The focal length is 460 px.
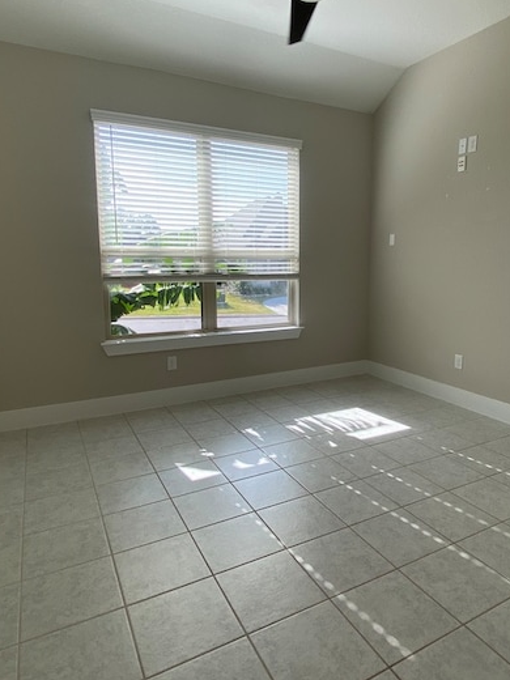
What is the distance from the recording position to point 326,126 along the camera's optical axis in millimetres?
4273

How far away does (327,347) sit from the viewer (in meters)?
4.66

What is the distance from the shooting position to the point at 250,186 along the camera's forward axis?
4.06m

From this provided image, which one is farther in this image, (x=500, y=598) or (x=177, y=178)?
(x=177, y=178)

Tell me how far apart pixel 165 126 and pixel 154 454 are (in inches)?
99.0

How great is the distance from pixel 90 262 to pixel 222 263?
1072mm

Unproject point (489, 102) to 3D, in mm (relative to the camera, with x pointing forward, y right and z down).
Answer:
(3226, 1778, -1800)

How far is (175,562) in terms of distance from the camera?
2004 millimetres

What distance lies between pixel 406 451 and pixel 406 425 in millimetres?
486

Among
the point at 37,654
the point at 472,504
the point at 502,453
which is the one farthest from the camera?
the point at 502,453

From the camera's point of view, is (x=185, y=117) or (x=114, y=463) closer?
(x=114, y=463)

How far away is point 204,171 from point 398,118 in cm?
191

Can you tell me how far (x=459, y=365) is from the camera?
3736 millimetres

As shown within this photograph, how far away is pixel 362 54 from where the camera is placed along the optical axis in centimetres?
372

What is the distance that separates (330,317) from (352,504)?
98.9 inches

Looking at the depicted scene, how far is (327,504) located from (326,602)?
682 mm

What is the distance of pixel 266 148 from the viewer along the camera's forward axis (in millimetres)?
4083

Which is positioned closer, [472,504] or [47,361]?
[472,504]

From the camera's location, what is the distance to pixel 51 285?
3550 mm

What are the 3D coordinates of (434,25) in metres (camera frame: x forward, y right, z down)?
(3.22, 1.35, -2.37)

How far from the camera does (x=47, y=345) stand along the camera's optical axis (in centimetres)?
360

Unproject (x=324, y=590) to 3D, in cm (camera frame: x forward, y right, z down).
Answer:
(178, 28, 95)

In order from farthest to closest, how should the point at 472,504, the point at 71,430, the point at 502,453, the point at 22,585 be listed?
the point at 71,430
the point at 502,453
the point at 472,504
the point at 22,585
